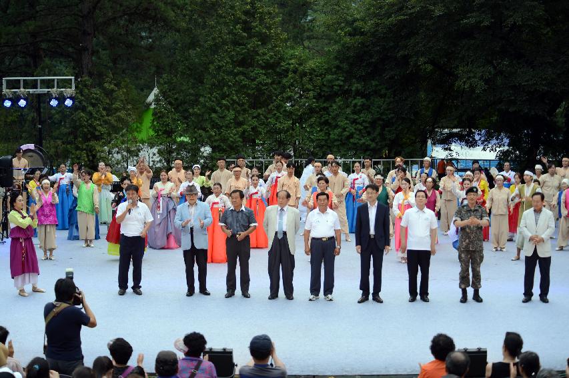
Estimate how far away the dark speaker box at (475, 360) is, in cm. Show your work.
Endpoints: (474, 348), (474, 377)
Actual size ≈ 27.5 cm
Apparent size = 377 - 348 = 29 px
Focal length ≈ 760 px
Depth = focal length * actual size / apparent size = 760 * 27.5 / 29 = 720.7 cm
